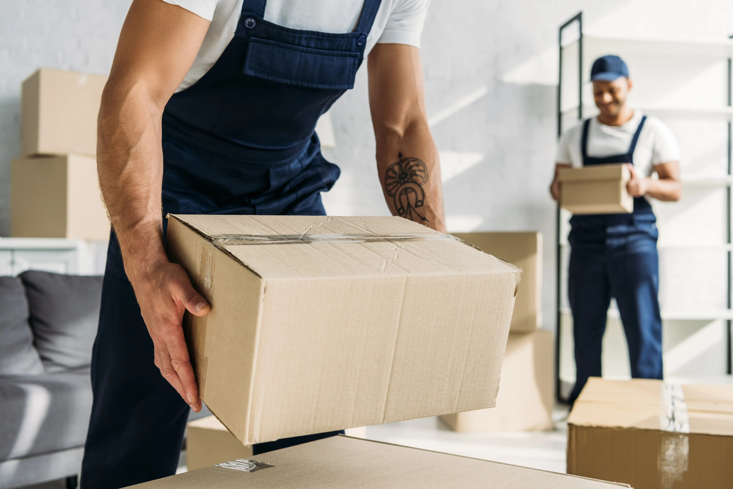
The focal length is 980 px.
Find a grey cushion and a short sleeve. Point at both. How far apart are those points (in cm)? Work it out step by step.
Grey cushion: at (63, 316), depth ≈ 427.9 cm
Short sleeve: at (664, 144), depth ≈ 457.8 cm
Gap across the image ≈ 283.1 cm
Depth gap = 457.8 - 427.9 = 29.9 cm
Distance = sqrt(gap across the image^2 + depth gap^2) = sqrt(283.1^2 + 29.9^2) = 284.7 cm
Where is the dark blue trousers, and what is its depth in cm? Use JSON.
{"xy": [621, 280], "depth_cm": 449.3}
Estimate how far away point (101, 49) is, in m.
5.169
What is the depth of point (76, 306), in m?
4.321
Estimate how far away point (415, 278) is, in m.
2.175
